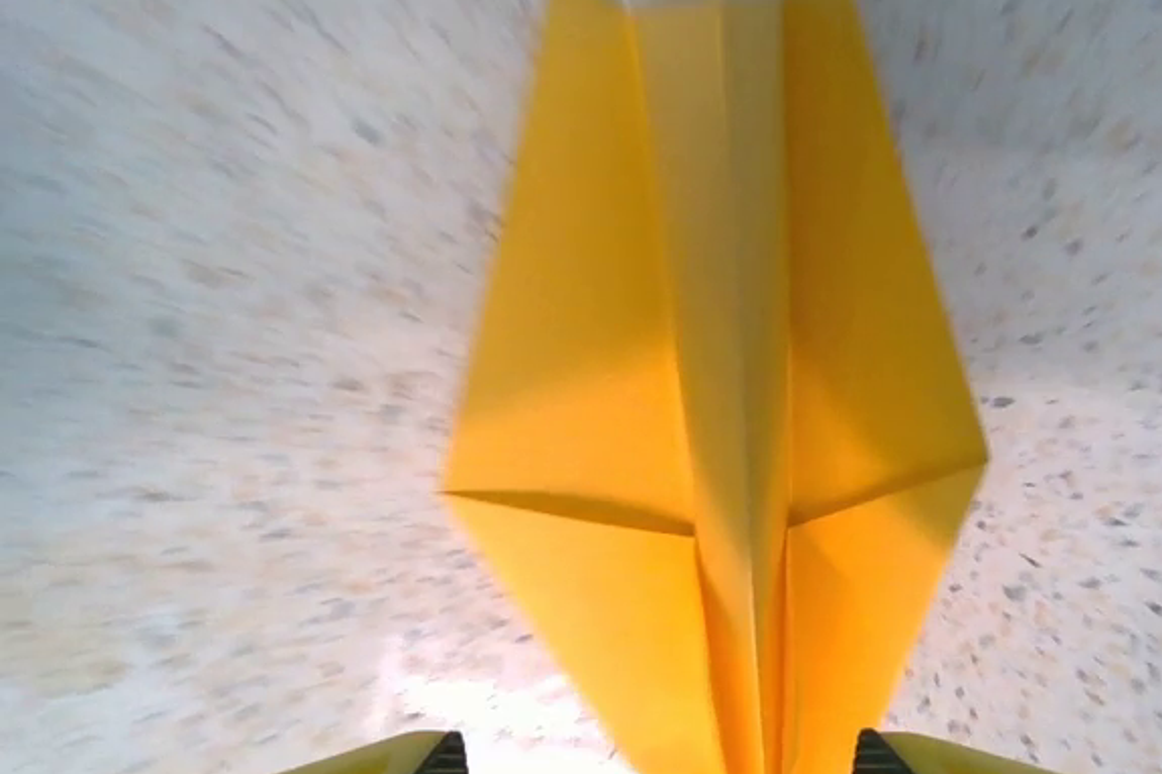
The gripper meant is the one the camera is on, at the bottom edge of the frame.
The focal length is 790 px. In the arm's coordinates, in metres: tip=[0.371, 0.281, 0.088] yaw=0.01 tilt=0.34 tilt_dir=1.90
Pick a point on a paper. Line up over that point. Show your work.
Paper: at (716, 459)
Where the gripper would land: (698, 593)
Offset right in the image ≈ 0.003 m
Offset up in the image ≈ 0.029 m
Image right, in the arm's axes = (cos(yaw), sin(yaw)) = (cos(0.01), sin(0.01)) = (1.000, 0.010)
Image up, in the arm's axes = (-sin(yaw), cos(yaw)) = (-0.010, 1.000)
Move = offset right × image right + offset up × image up = 0.003 × (1.000, 0.010) + 0.029 × (-0.010, 1.000) = (0.003, 0.029) m
Goal = tip + move = (0.371, 0.281) + (0.003, 0.029) = (0.374, 0.310) m
Length of the move = √(0.003² + 0.029²) = 0.029 m
Lined up already (within 0.02 m)? 0.029 ≥ 0.02, so no
